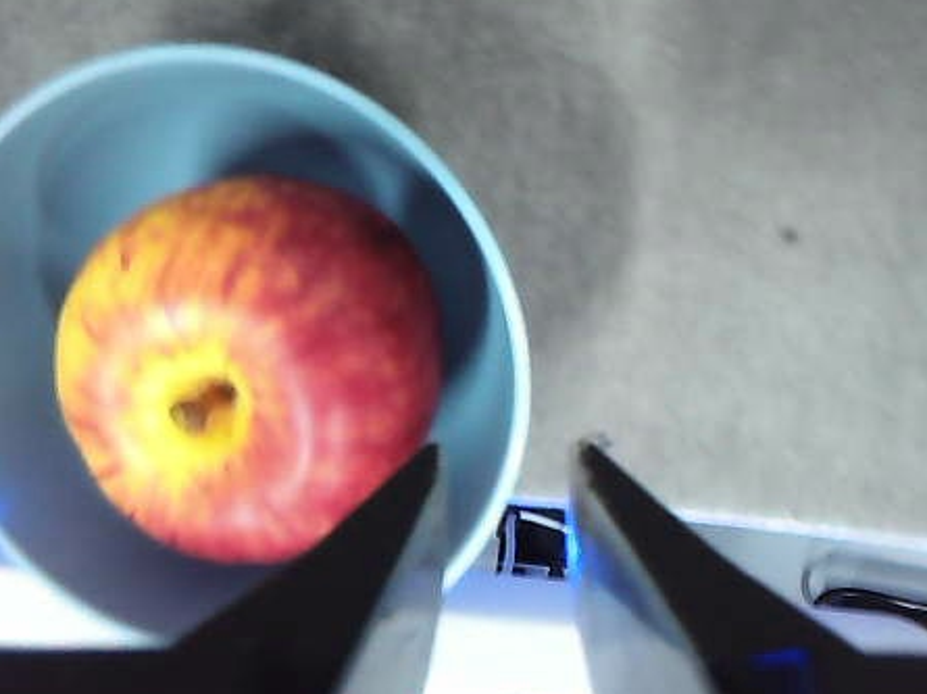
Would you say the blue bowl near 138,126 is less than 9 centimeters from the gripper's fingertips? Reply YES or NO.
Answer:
NO
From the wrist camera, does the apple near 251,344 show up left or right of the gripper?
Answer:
Confirmed: left.
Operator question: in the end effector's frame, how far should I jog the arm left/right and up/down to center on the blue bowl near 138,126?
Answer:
Shift 7.9 centimeters left and 3.2 centimeters up.
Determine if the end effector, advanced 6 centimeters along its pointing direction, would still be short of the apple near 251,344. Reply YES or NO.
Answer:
NO
